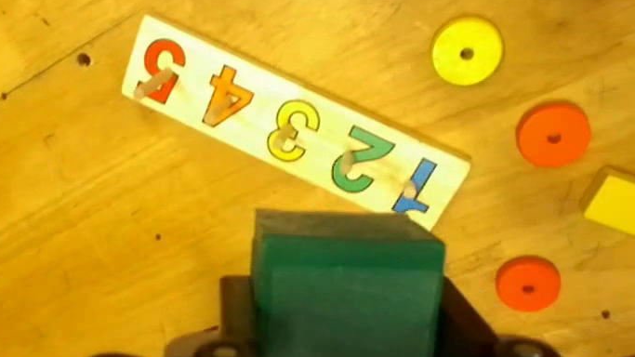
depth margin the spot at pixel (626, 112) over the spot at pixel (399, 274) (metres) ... 0.259
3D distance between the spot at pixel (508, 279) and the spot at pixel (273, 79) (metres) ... 0.193
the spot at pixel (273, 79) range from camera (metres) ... 0.416
